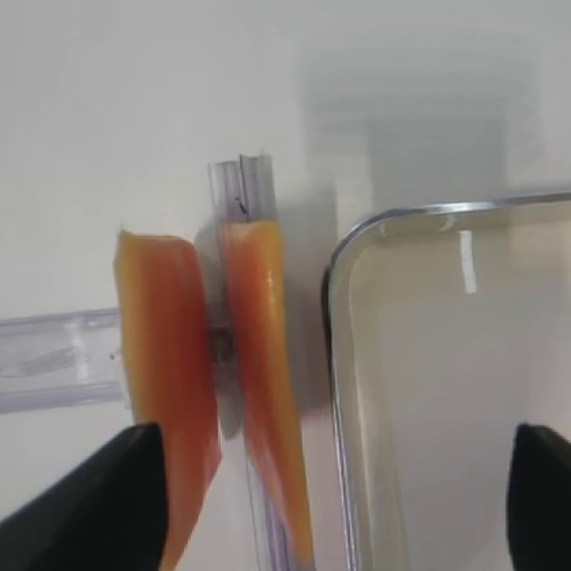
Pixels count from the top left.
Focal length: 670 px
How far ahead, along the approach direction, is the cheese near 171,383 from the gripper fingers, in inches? Approx. 1.9 in.
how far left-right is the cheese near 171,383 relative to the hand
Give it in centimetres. From here, 4.2 cm to the left.
